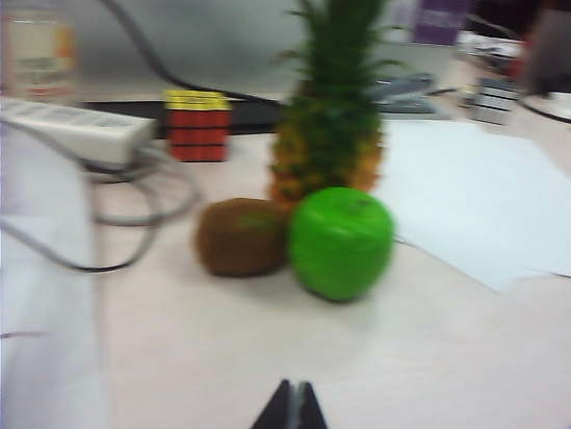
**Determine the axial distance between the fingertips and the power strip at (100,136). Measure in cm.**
32.6 cm

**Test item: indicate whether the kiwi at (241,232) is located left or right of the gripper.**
left

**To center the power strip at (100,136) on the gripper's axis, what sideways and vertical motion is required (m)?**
left by 0.207 m, then down by 0.074 m

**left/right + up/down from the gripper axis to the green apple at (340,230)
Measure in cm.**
right by 0.6 cm, then down by 9.1 cm

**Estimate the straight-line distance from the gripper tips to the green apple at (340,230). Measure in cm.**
22.1 cm

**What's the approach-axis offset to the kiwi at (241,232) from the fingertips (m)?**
0.212 m

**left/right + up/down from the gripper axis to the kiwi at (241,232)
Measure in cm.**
left by 6.3 cm, then down by 10.0 cm

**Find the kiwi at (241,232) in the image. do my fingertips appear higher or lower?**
lower

